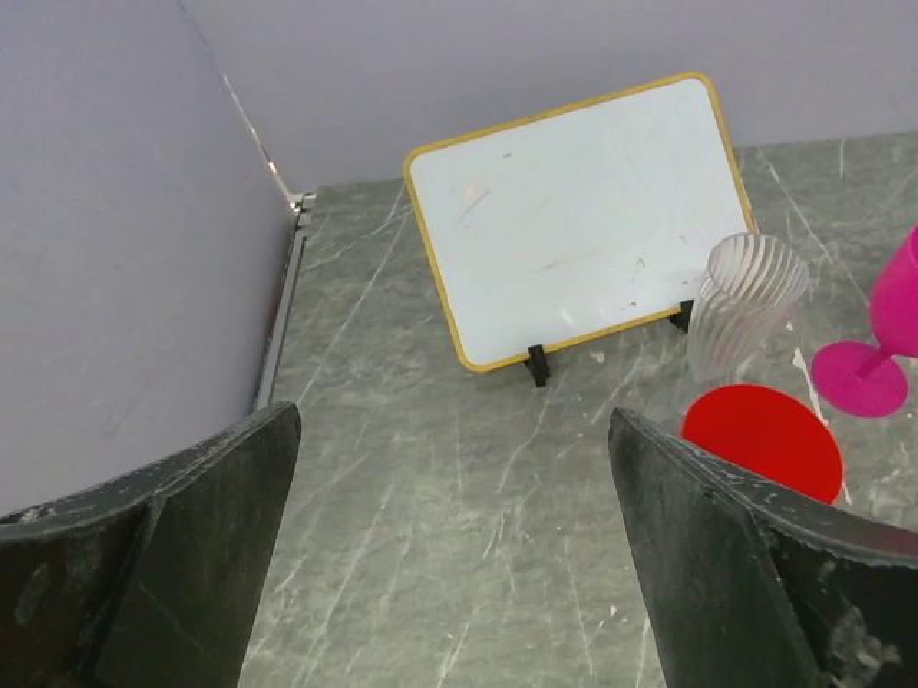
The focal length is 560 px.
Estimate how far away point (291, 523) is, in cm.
49.2
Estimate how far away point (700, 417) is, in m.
0.338
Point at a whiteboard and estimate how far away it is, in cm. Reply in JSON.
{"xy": [571, 221], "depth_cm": 51.5}
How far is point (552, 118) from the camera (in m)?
0.513
